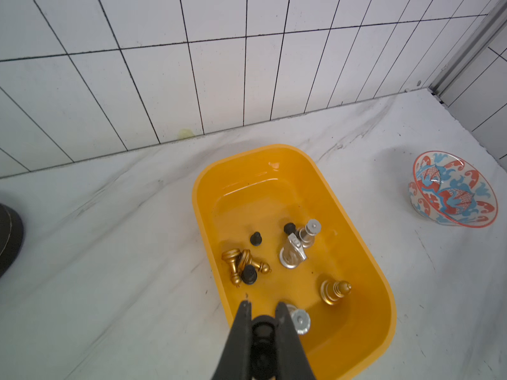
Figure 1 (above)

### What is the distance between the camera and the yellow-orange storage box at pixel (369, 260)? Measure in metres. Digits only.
0.227

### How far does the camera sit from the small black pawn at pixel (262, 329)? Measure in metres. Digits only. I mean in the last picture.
0.079

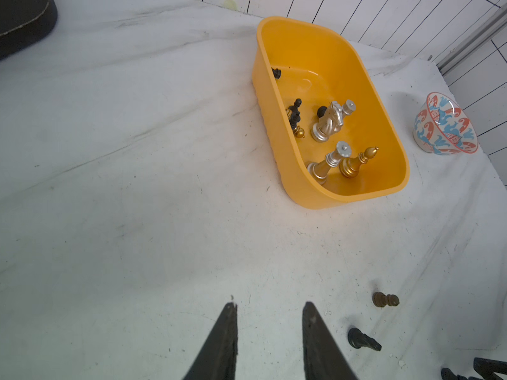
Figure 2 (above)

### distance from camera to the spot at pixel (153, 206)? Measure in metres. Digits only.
0.211

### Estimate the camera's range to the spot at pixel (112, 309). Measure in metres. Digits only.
0.175

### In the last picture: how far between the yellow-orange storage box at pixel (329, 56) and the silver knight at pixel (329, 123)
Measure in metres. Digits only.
0.126

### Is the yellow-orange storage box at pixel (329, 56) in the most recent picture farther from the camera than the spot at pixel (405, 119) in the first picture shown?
Nope

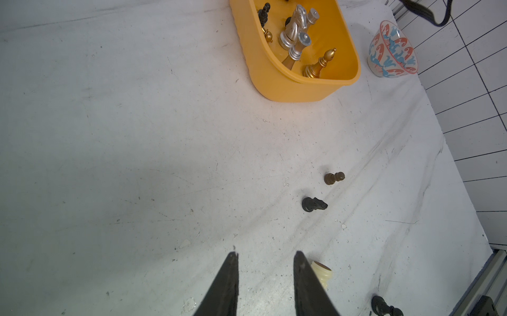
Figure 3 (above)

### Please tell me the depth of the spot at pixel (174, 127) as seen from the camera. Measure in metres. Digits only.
0.185

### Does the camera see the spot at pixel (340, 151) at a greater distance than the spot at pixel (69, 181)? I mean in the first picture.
Yep

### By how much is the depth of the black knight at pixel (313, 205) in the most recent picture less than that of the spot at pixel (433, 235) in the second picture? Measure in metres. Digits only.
0.101

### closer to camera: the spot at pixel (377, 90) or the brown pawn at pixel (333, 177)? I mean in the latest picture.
brown pawn at pixel (333, 177)

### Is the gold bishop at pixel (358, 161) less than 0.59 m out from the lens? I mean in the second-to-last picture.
Yep

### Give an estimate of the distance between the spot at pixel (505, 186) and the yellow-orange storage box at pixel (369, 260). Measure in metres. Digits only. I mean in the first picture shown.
0.374

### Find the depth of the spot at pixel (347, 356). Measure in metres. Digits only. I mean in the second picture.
0.216

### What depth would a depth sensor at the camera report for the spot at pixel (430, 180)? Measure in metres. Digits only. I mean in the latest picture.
0.390

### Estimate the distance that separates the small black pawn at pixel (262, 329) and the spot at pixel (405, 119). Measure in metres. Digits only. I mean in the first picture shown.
0.506

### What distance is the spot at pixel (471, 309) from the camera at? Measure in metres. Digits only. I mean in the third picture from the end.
0.273

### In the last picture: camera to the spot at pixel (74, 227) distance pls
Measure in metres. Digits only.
0.135

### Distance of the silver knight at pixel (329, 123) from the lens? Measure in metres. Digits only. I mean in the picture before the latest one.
0.280

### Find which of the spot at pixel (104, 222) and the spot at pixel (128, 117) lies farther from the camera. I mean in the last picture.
spot at pixel (128, 117)

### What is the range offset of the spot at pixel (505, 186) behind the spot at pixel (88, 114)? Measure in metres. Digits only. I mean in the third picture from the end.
0.073

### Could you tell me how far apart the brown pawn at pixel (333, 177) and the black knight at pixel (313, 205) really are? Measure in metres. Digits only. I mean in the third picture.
0.057

